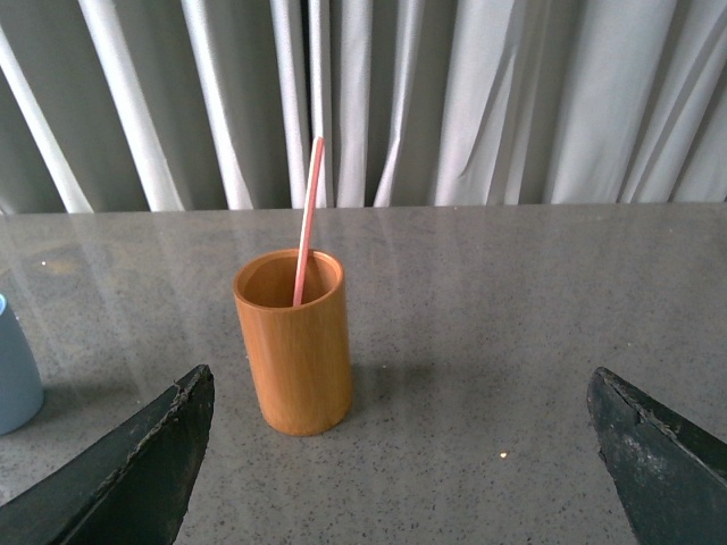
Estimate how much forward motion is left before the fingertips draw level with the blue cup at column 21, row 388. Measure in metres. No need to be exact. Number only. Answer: 0.20
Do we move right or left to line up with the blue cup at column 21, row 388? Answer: left
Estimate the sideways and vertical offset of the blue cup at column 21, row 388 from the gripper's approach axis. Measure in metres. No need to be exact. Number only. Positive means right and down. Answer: -0.29, 0.19
